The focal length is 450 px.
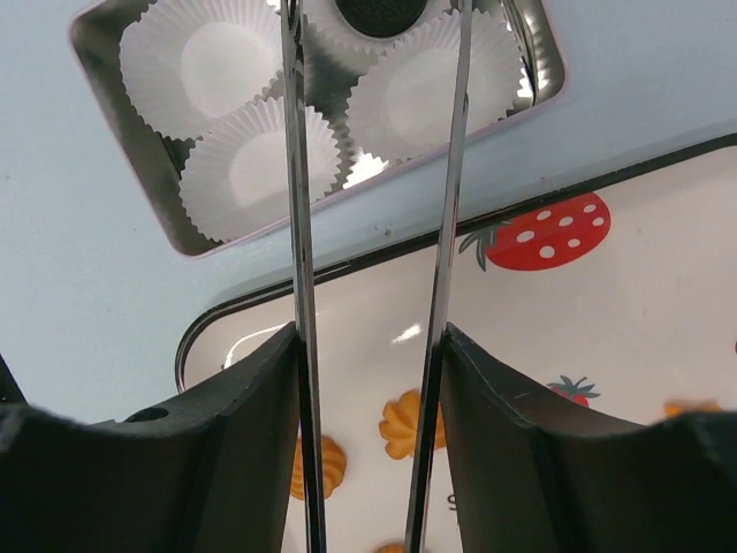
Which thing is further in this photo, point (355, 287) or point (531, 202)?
point (355, 287)

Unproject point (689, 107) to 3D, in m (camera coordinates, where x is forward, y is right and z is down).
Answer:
(0.229, 0.162, -0.088)

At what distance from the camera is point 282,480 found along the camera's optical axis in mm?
110

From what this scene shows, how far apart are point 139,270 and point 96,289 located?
0.03m

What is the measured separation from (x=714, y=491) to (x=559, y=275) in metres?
0.23

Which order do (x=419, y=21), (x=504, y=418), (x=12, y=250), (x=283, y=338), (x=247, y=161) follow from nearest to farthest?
1. (x=504, y=418)
2. (x=283, y=338)
3. (x=419, y=21)
4. (x=247, y=161)
5. (x=12, y=250)

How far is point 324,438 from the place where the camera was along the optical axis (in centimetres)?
26.8

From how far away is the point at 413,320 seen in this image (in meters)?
0.25

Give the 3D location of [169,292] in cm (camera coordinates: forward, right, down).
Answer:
(26.0, -11.8, 0.7)

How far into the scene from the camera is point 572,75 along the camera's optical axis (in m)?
0.23

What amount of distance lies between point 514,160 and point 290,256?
0.431ft

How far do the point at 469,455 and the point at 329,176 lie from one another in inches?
6.08

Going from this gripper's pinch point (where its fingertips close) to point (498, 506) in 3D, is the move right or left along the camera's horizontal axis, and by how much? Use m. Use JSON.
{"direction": "right", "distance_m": 0.022}

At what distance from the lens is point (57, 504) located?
0.04m

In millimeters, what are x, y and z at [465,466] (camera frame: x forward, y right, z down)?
(101, 21, 42)

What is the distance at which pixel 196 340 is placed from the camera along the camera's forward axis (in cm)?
24.7

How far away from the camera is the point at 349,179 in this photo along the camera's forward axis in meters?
0.22

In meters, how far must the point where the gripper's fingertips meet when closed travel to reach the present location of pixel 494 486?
0.08

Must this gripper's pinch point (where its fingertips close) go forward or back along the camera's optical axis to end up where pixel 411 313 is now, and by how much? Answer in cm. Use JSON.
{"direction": "forward", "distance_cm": 10.3}

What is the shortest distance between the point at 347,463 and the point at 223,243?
149mm

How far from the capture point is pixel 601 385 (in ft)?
0.84

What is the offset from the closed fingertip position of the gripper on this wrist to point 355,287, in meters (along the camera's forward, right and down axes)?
(0.099, -0.009, -0.012)

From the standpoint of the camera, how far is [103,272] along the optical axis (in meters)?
0.26

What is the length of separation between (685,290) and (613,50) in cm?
13.3

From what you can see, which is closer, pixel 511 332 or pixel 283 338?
pixel 283 338

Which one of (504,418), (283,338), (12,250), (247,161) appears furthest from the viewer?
(12,250)

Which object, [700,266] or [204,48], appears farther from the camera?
[700,266]
